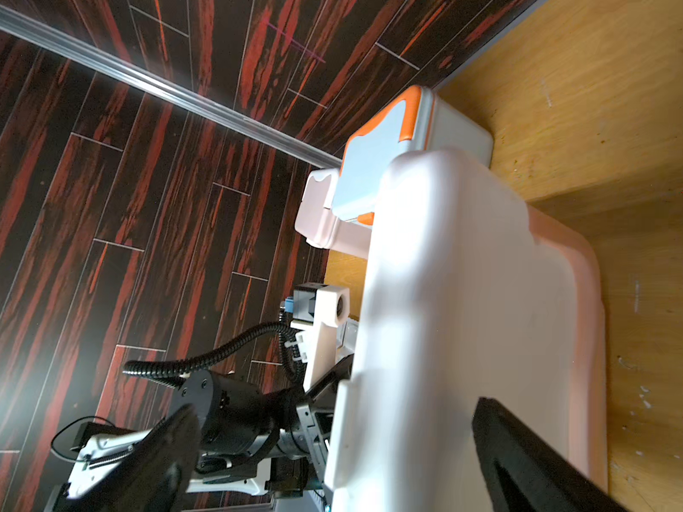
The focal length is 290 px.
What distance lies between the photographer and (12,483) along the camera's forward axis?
611 millimetres

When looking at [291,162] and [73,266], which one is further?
[291,162]

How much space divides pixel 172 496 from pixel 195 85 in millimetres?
895

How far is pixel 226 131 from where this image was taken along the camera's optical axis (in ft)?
2.821

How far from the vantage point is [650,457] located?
0.230 meters

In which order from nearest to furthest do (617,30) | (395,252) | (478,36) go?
1. (395,252)
2. (617,30)
3. (478,36)

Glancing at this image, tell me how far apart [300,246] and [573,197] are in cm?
73.5

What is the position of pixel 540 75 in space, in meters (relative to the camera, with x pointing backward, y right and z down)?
(-0.392, 0.266, -0.226)

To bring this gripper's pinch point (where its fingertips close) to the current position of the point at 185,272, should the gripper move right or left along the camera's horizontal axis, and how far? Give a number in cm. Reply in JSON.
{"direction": "left", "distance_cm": 43.5}

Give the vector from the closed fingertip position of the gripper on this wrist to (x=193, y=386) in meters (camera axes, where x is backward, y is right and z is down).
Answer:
(-0.139, -0.121, 0.052)

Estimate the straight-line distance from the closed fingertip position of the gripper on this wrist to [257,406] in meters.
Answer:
0.185

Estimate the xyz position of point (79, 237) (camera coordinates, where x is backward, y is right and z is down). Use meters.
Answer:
(-0.685, -0.651, -0.044)

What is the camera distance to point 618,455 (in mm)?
245

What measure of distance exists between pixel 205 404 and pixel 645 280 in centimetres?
38.1

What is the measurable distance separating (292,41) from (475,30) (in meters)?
0.341

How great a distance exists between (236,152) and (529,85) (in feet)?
2.460

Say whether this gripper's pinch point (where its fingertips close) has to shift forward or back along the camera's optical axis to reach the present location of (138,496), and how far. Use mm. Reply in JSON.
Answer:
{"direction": "back", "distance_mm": 27}

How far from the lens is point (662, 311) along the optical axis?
9.55 inches

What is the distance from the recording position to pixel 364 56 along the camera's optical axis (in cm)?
58.1

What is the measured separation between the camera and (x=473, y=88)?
504 mm

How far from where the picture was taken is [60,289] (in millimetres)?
665

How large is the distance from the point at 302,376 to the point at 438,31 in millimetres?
575

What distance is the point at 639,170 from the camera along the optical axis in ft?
0.908

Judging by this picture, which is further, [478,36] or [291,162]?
[291,162]

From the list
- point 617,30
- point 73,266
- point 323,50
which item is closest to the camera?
point 617,30

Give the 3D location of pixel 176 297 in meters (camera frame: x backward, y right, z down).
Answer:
(-0.774, -0.456, 0.106)

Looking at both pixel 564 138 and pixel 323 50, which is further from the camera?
pixel 323 50
